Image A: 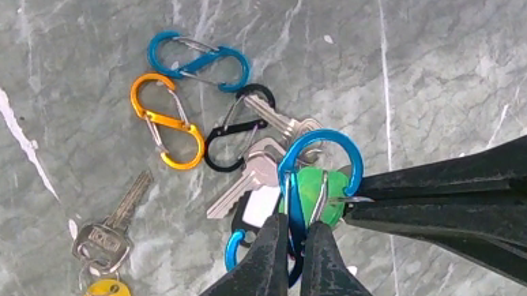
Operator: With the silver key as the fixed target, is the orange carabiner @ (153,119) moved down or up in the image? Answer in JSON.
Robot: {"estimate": "down"}
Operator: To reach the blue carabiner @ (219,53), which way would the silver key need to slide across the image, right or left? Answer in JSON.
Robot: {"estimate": "right"}
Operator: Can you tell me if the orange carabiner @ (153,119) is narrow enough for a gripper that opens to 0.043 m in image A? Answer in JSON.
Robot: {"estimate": true}
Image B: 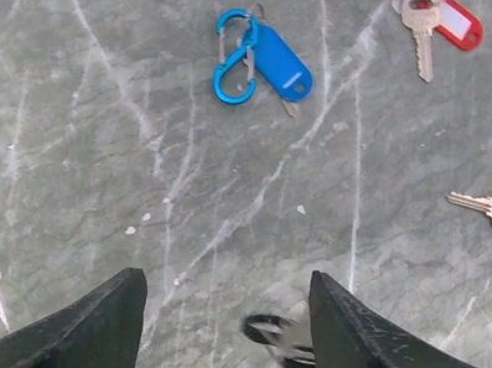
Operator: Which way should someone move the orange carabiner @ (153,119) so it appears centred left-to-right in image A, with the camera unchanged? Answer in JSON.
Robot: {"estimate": "right"}
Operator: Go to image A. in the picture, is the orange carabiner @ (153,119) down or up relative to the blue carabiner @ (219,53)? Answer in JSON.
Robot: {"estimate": "down"}
